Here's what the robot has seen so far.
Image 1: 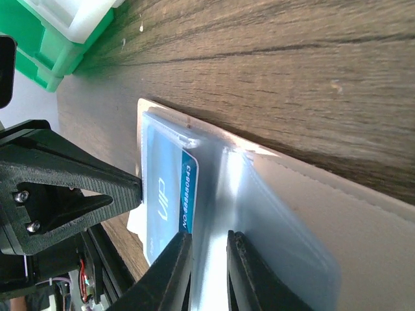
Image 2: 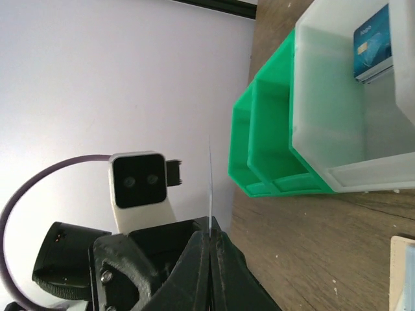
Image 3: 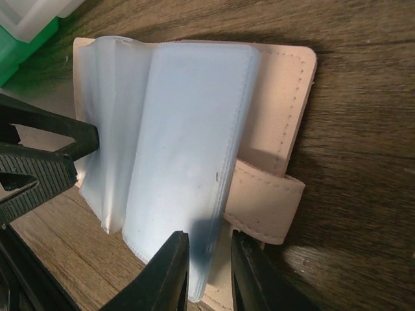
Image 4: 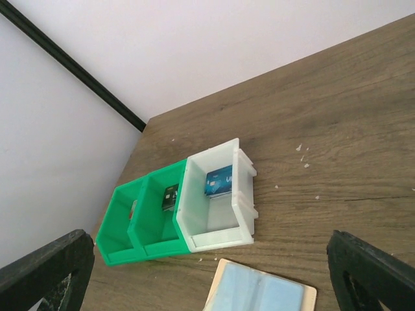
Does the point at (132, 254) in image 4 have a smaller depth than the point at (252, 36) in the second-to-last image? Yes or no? no
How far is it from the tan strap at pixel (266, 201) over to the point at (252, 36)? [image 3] 62 millimeters
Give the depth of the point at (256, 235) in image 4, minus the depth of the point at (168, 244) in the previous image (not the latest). 338 millimeters
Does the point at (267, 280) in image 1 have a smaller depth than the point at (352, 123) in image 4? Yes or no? yes
